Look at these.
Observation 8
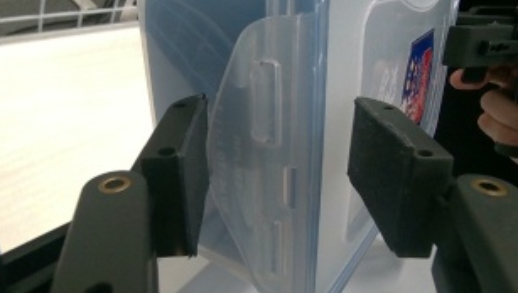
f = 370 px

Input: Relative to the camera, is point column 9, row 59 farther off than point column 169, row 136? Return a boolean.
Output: true
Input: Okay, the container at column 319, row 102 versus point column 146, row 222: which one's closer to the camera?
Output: point column 146, row 222
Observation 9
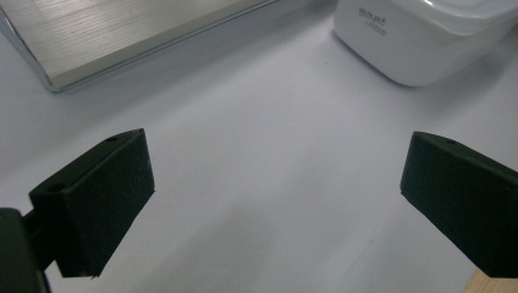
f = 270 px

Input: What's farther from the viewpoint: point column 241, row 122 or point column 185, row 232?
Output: point column 241, row 122
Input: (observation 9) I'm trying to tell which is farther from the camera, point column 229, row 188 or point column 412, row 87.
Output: point column 412, row 87
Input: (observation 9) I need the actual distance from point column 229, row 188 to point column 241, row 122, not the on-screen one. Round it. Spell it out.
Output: five centimetres
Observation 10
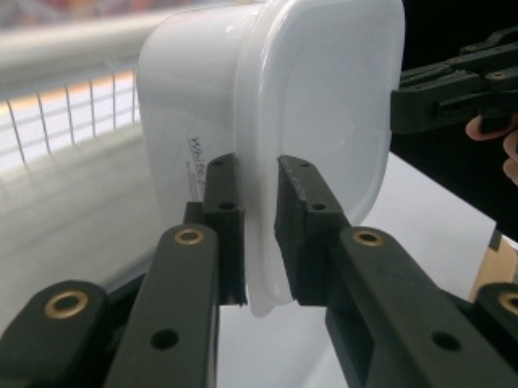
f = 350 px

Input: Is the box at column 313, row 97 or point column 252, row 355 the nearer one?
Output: the box at column 313, row 97
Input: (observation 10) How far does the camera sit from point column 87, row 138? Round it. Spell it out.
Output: thirty-seven centimetres
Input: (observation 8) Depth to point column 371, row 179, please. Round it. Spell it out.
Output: ten centimetres
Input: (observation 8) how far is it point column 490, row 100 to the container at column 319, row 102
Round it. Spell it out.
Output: twenty-four centimetres
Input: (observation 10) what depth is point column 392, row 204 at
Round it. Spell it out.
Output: forty-six centimetres
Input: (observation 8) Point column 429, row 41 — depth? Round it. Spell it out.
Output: twenty-two centimetres
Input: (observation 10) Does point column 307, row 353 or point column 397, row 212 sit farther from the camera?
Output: point column 397, row 212
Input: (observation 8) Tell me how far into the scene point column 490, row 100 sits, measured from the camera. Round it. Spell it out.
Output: twenty-eight centimetres
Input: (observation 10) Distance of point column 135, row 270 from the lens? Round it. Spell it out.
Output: twenty-nine centimetres
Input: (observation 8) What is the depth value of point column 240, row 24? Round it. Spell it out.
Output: eleven centimetres
